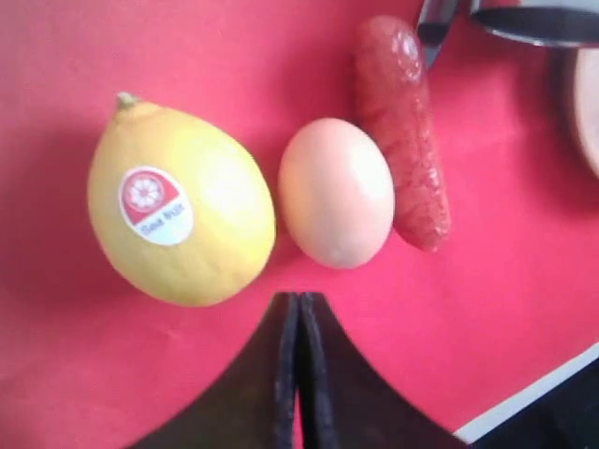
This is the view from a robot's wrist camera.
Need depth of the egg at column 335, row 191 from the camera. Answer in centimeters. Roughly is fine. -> roughly 15 centimeters
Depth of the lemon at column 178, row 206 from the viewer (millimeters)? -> roughly 124 millimeters
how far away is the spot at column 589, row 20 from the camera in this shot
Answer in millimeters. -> roughly 173 millimeters
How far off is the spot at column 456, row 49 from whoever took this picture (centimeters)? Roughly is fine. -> roughly 20 centimeters
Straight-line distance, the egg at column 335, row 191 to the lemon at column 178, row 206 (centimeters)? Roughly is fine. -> roughly 5 centimeters
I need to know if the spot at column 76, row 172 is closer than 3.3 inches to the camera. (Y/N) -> N
